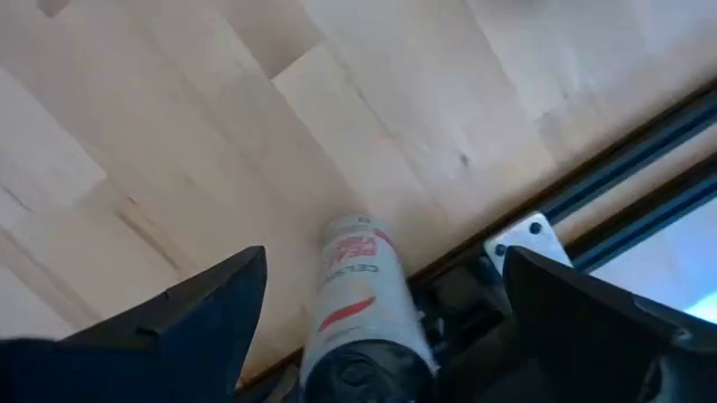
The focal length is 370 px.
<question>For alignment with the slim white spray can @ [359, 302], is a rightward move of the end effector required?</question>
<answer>no</answer>
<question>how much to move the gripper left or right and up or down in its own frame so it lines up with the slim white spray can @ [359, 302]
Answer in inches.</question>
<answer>0.4 to the left, 1.8 down</answer>
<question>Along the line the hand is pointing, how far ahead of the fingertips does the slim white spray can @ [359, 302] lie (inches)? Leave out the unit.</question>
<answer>1.8</answer>
